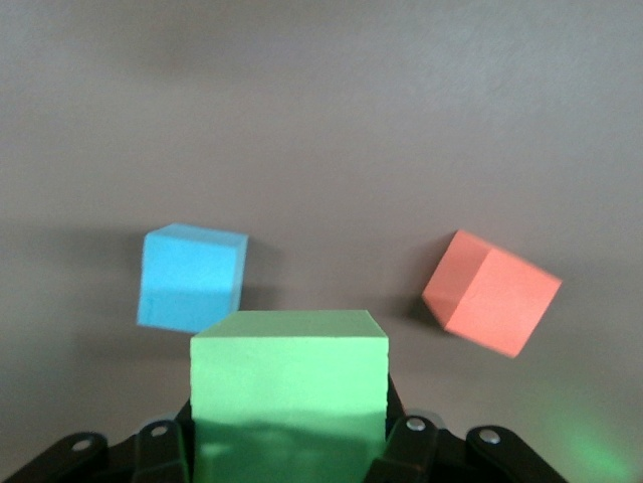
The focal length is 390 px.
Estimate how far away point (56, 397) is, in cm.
32.4
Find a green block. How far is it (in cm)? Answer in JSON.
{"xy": [288, 384], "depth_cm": 11.0}
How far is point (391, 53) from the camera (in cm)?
27.7
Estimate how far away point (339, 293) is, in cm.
31.6
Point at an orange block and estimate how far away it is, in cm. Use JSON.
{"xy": [487, 296], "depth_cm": 25.6}
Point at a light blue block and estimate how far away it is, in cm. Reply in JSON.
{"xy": [193, 264], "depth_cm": 23.7}
